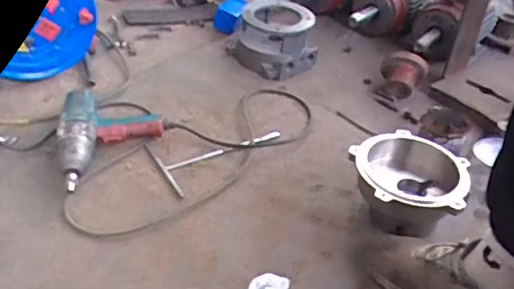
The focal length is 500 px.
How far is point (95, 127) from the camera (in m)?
0.996
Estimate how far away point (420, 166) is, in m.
0.889
